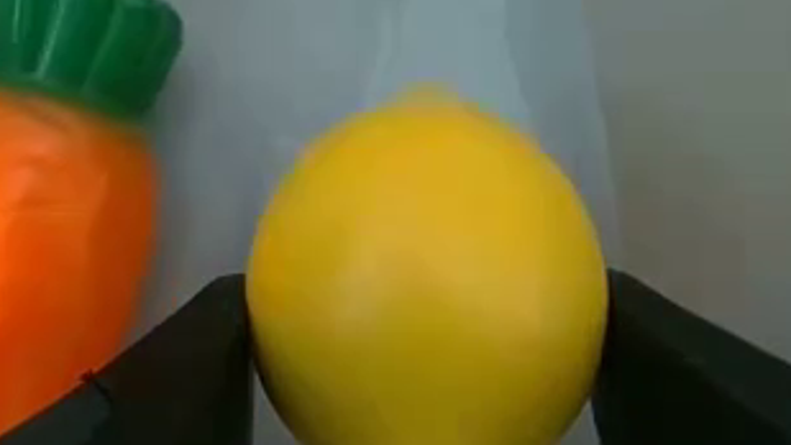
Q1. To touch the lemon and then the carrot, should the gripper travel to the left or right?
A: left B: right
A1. A

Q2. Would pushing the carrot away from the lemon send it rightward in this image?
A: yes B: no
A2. B

